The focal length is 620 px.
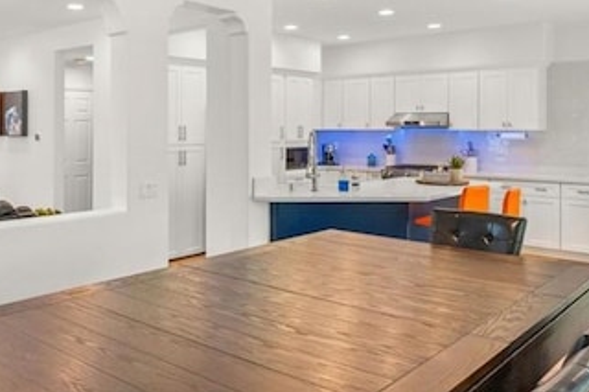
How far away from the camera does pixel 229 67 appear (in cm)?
506

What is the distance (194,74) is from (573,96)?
4251 mm

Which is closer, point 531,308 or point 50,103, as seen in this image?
point 531,308

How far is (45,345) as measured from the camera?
5.11ft

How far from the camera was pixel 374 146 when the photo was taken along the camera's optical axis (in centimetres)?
869

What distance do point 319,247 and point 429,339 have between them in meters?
1.30

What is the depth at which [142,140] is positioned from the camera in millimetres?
4022

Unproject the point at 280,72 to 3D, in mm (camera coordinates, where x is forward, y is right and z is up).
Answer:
(7579, -172, 1508)

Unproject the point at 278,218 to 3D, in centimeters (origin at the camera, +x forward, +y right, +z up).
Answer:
(501, -13, -18)

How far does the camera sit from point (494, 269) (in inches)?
97.1

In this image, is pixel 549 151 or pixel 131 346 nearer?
pixel 131 346

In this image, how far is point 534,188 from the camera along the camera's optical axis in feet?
22.7

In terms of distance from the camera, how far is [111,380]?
4.41 ft

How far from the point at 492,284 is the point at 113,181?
105 inches

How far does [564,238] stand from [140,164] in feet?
15.7

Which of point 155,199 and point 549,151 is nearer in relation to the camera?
point 155,199

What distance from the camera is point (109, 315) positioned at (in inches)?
71.3

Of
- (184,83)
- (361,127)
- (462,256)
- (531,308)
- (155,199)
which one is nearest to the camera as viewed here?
(531,308)

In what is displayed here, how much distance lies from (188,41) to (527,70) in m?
3.75

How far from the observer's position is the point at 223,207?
523cm

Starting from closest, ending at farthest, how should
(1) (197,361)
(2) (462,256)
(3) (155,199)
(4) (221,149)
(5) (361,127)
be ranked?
(1) (197,361)
(2) (462,256)
(3) (155,199)
(4) (221,149)
(5) (361,127)

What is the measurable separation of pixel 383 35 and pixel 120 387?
22.9 ft

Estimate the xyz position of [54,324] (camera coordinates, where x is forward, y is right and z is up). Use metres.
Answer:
(1.72, -0.67, -0.36)
